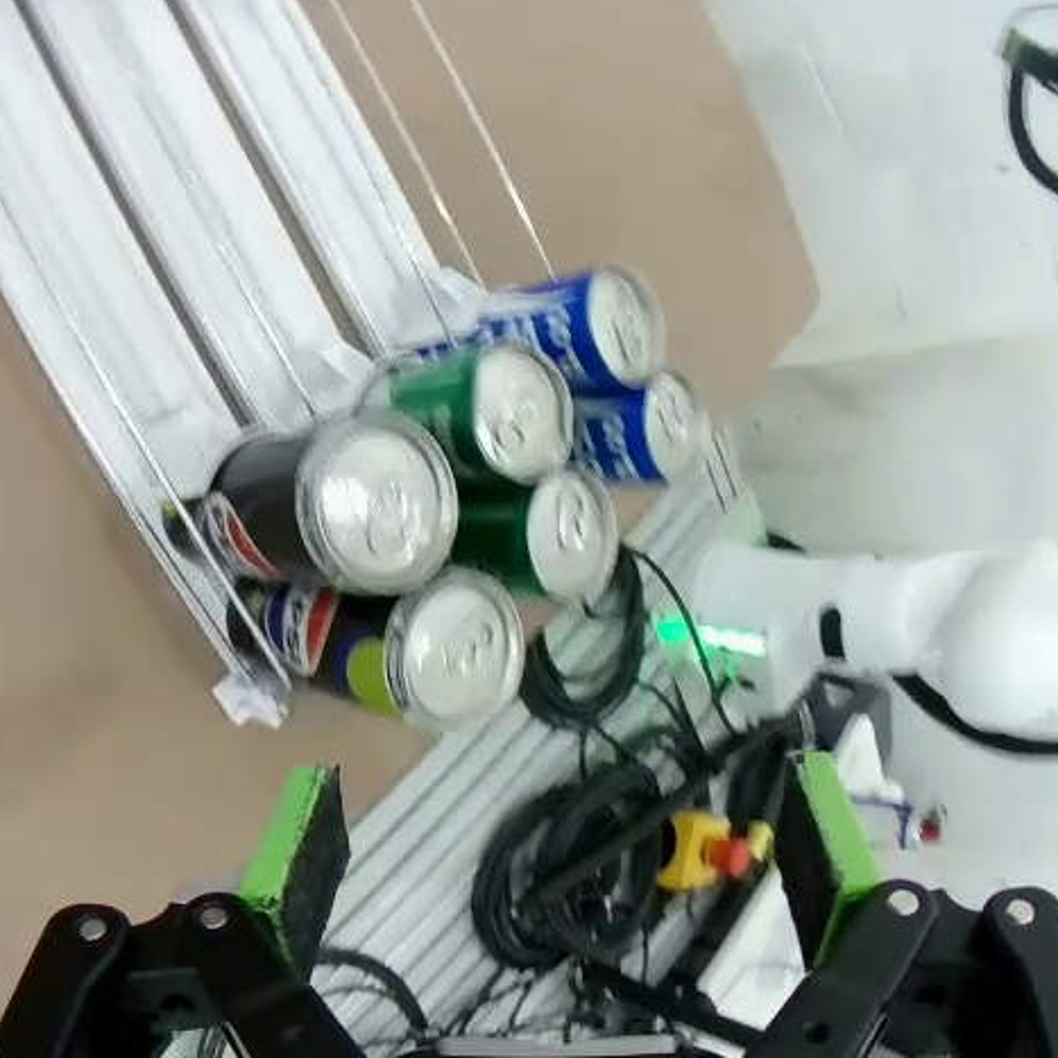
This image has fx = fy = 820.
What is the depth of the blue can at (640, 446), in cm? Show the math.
Actual span: about 3.9 cm
Edges: (625, 393), (650, 480)
Span in the image = sqrt((650 - 625)^2 + (480 - 393)^2) = 91 px
Distance from the camera = focal length * actual span / span in the image = 820 * 3.9 / 91 = 35.1 cm
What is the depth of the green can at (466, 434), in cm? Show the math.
Actual span: about 4.7 cm
Edges: (466, 350), (466, 481)
Span in the image = 481 - 350 = 131 px
Distance from the camera = focal length * actual span / span in the image = 820 * 4.7 / 131 = 29.4 cm
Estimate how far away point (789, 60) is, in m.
1.44
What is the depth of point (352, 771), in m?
0.42
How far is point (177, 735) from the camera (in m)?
0.36
